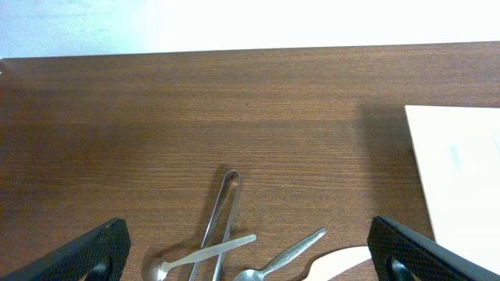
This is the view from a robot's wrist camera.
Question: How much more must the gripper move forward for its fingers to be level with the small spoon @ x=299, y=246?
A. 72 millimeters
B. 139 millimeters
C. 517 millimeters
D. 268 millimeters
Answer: B

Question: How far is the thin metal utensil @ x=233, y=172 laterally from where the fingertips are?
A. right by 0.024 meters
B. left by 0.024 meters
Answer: B

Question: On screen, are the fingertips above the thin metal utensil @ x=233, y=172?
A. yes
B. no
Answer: B

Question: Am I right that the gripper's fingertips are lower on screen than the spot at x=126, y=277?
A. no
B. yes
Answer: A

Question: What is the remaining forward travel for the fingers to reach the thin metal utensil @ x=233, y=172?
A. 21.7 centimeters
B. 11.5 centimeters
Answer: A

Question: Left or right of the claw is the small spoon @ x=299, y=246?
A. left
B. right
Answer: B

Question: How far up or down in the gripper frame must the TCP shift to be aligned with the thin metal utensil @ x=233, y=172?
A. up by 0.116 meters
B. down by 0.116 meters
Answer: B

